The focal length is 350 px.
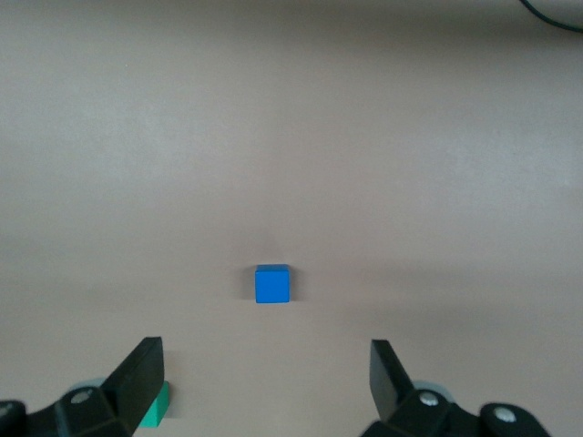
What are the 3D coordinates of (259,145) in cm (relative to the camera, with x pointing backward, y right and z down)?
(-55.2, -5.4, -11.7)

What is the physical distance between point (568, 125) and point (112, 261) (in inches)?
30.15

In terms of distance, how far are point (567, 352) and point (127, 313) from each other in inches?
29.40

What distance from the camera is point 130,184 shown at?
553mm

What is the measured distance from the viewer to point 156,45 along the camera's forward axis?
532mm

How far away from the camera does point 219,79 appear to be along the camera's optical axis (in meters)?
0.539

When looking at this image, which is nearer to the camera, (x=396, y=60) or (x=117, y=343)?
(x=396, y=60)

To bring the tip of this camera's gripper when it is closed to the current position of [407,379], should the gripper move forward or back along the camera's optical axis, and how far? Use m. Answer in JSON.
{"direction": "back", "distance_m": 0.047}

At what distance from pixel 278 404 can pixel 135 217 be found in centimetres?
39.4

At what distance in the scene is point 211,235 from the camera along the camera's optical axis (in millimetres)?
565

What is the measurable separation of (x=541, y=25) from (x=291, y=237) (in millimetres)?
510

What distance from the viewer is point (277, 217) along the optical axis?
0.565 meters

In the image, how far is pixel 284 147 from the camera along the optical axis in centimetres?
55.3

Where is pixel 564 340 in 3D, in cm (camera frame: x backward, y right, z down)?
(-59.9, 46.4, 20.8)

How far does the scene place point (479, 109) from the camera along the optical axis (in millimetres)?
554

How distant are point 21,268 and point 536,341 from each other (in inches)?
34.05

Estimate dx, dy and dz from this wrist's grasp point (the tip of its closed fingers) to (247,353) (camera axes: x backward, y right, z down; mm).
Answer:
(-424, -67, 164)

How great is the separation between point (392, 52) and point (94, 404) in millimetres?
579

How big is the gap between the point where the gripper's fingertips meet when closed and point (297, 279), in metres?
0.415

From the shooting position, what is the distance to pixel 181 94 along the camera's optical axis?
540 mm

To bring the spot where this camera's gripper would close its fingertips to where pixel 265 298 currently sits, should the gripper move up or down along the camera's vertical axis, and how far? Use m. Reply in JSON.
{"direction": "down", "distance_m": 0.058}

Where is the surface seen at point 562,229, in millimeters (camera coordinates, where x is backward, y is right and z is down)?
(-578, 445, 17)

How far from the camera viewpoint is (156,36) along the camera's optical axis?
53.0cm
